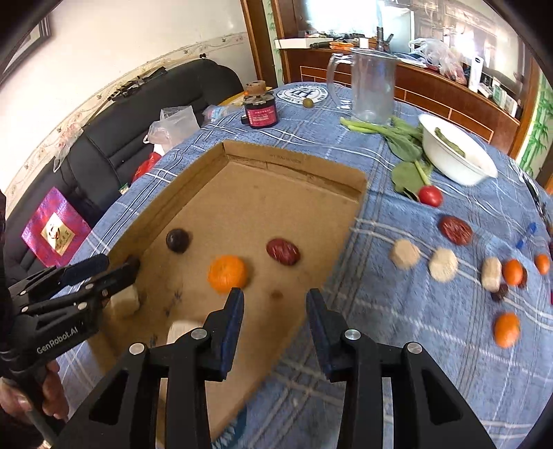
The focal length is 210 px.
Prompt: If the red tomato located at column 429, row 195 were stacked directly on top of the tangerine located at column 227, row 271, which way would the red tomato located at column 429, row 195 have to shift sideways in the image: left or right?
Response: left

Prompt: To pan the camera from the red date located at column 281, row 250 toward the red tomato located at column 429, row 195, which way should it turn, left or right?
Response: right

